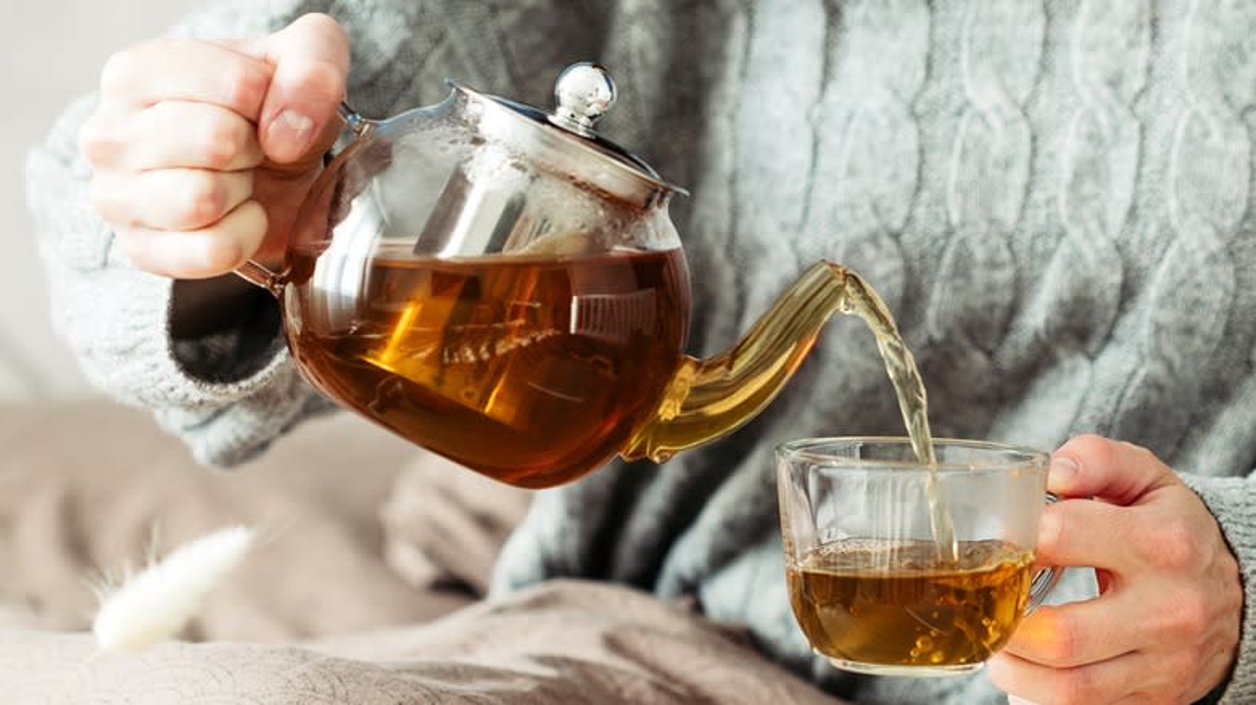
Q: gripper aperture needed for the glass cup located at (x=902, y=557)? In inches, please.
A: 3.4 inches
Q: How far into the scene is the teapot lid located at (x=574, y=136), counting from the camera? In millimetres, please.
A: 684 millimetres
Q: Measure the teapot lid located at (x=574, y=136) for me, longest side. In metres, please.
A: 0.078 metres
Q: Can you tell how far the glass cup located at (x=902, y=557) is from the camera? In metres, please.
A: 0.708 metres
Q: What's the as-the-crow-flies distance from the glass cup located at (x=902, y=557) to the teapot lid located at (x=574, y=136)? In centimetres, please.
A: 16.6 centimetres
